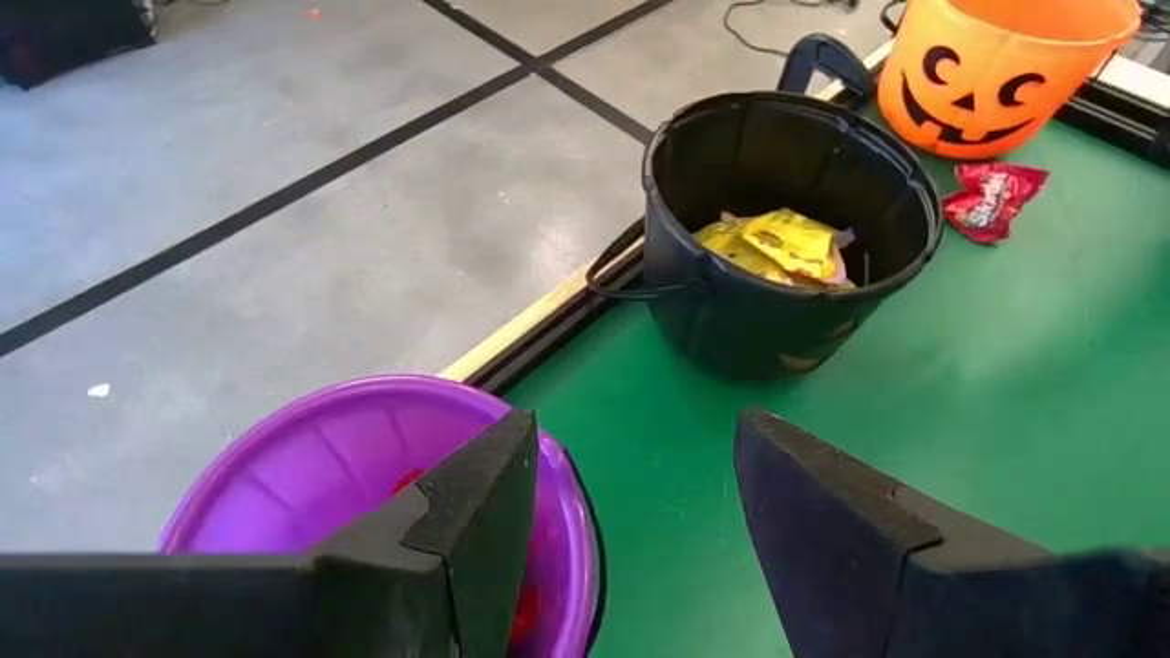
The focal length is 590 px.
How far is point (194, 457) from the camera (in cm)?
126.3
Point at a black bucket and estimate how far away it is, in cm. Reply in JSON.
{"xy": [761, 152], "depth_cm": 42.5}
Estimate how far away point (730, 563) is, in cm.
35.6
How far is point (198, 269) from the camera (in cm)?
154.7
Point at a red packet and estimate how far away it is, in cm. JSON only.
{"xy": [1000, 185], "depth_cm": 50.8}
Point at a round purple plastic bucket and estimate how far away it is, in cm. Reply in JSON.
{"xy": [315, 466], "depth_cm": 27.6}
